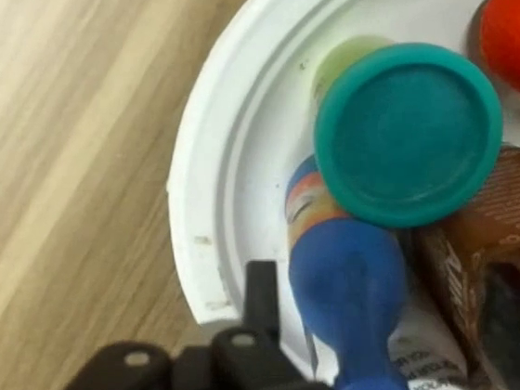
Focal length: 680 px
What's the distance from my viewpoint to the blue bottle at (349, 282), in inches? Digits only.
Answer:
7.0
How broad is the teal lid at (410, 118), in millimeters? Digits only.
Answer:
50
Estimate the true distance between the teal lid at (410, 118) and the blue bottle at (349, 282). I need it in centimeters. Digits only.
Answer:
4.7
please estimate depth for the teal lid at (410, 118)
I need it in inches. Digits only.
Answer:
7.2
